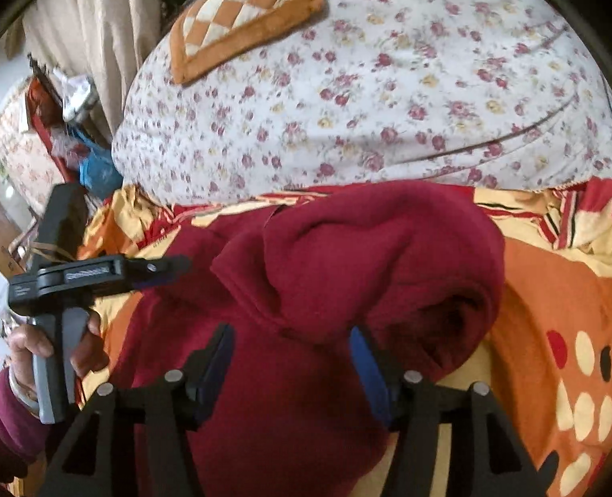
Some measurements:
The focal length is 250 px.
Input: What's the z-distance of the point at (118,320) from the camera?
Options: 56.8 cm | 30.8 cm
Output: 30.8 cm
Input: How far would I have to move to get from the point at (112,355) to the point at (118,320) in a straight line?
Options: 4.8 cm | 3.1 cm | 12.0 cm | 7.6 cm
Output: 7.6 cm
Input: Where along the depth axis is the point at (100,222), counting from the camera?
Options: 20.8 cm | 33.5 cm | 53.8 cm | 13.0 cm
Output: 53.8 cm
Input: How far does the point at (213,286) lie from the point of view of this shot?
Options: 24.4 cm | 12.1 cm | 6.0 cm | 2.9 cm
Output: 24.4 cm
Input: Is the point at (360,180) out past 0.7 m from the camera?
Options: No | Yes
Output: No
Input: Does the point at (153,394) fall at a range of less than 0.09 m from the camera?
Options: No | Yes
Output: Yes
